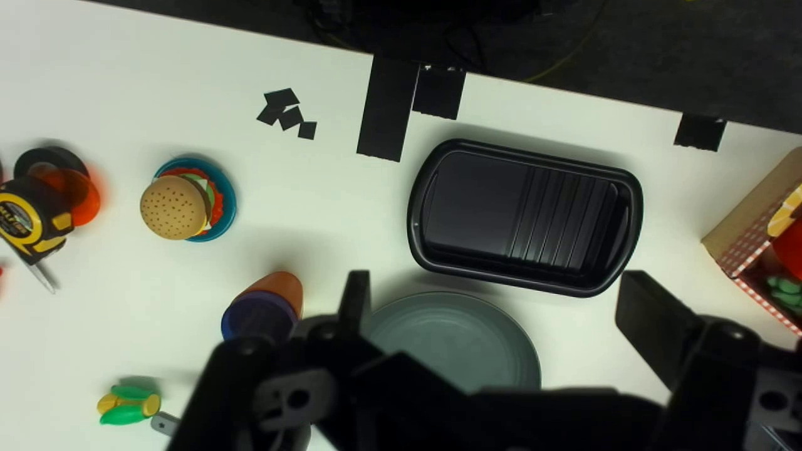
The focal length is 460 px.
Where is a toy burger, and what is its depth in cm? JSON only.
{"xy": [188, 202], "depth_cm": 47.3}
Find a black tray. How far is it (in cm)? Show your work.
Location: (524, 218)
Opposite edges: (410, 198), (636, 239)
Span in pixels = √((636 - 410)² + (239 - 198)²) = 230 px
Actual span ≈ 25.7 cm
Distance = focal length × actual span / span in pixels = 460 × 25.7 / 230 = 51.4 cm
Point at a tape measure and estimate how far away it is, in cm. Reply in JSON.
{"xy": [34, 210], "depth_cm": 46.5}
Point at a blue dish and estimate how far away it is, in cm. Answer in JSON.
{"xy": [196, 163], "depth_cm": 50.9}
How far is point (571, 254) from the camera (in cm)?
54.4
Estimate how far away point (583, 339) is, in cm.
57.9
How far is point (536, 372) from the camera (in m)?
0.562
